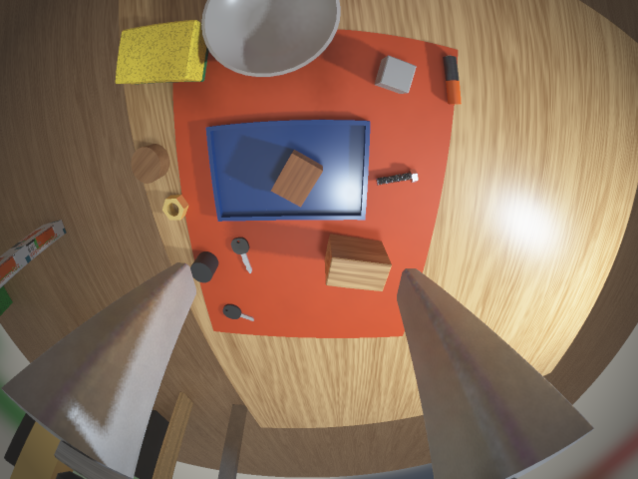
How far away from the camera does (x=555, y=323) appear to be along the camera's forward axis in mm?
404

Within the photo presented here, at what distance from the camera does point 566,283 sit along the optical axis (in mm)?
351

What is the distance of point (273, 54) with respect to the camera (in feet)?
0.670

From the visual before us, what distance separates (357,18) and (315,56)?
0.234 feet

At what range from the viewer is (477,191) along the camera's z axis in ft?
0.898

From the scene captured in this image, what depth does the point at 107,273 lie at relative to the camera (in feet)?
3.669

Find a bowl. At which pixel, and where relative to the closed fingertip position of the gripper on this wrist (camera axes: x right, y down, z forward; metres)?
(268,33), offset (-0.036, -0.209, 0.090)

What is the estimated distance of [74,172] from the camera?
0.854 meters

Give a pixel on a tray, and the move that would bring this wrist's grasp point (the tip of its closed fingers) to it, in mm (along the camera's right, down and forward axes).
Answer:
[264, 156], offset (-44, -100, 149)

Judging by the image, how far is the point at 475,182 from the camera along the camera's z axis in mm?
269

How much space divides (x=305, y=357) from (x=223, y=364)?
151 millimetres

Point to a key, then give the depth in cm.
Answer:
(241,250), 30.4 cm

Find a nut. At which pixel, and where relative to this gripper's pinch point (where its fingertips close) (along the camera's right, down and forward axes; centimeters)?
(171, 211), offset (-15.9, -5.0, 17.1)

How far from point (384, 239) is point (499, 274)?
0.202 meters

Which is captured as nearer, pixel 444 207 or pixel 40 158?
pixel 444 207

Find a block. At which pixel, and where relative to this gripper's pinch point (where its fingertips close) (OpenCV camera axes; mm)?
(297, 178), offset (-9, -74, 136)

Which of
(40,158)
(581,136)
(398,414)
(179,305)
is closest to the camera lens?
(179,305)

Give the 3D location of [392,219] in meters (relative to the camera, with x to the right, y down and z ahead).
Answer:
(0.082, -0.023, 0.290)

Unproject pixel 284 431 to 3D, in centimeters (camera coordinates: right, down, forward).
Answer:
(-30.1, 168.1, 191.6)

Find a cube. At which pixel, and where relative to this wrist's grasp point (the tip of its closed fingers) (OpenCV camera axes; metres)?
(395, 75), offset (0.077, -0.159, 0.091)

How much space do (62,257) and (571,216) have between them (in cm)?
209.2

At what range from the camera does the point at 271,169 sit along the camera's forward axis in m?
0.260

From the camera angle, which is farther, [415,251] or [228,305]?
[228,305]
